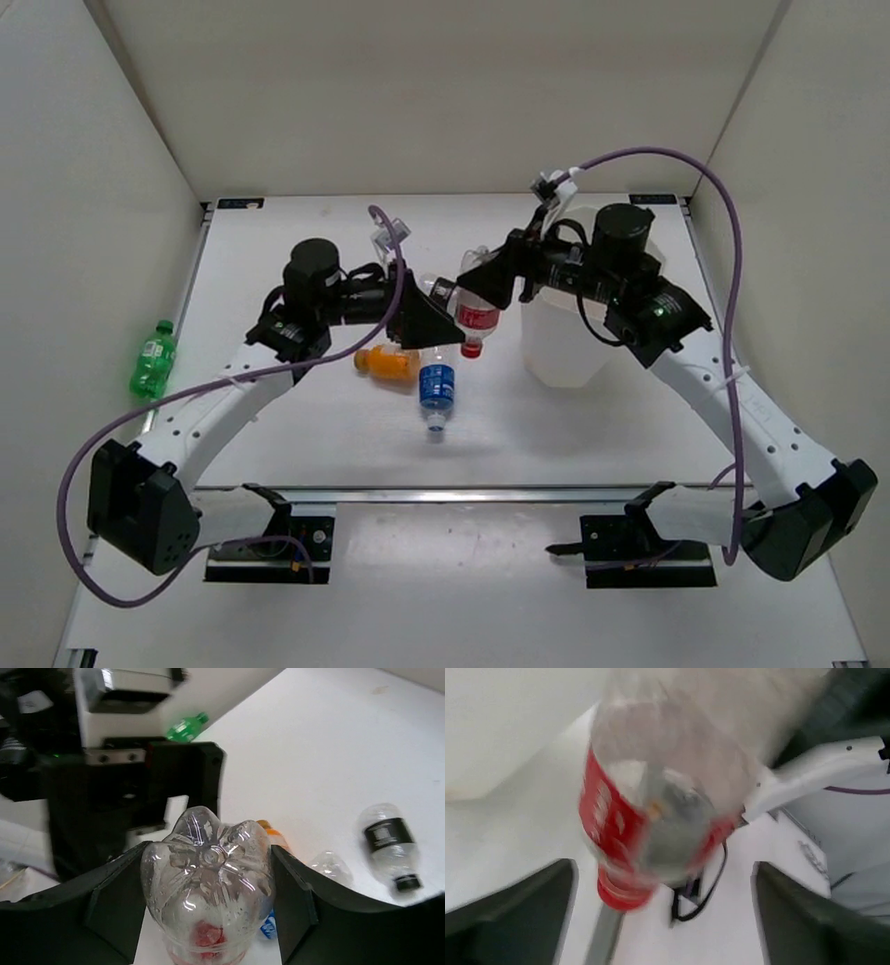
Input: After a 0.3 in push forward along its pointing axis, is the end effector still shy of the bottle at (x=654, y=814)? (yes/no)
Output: Yes
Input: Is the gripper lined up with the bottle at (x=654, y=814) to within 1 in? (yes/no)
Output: Yes
